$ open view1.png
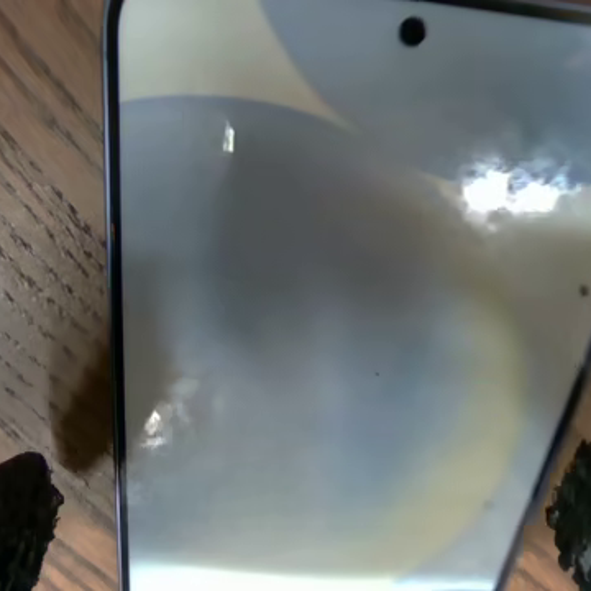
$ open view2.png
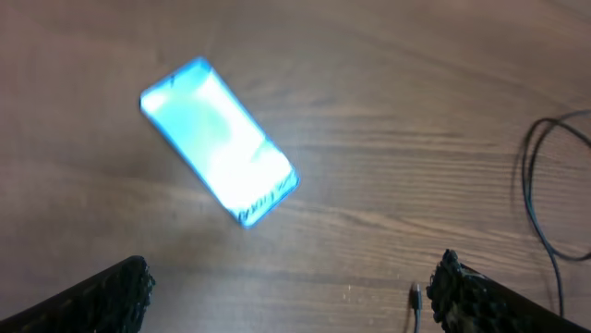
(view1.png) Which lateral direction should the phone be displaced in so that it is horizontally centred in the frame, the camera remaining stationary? left
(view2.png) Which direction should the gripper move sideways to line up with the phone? left
